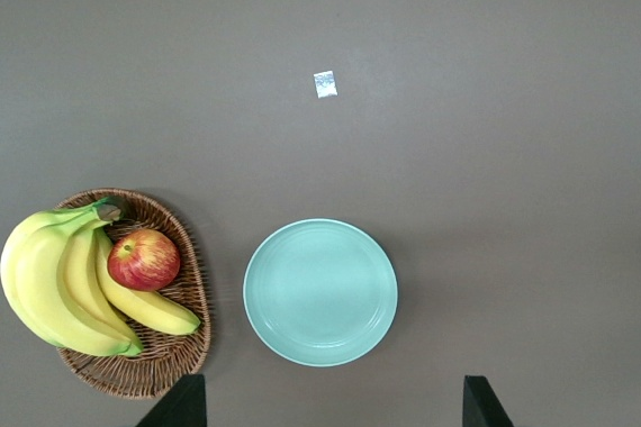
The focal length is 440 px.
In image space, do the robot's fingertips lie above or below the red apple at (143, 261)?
In the camera image, the robot's fingertips are below the red apple at (143, 261).

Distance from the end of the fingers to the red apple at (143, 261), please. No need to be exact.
Right now, the red apple at (143, 261) is 16 inches from the gripper tips.

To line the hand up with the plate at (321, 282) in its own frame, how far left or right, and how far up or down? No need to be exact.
Aligning the claw with the plate at (321, 282) in the gripper frame takes 2 inches to the left and 2 inches down.

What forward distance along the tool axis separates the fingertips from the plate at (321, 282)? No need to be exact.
Moving straight along its axis, the tool tip reaches the level of the plate at (321, 282) after 16 inches.

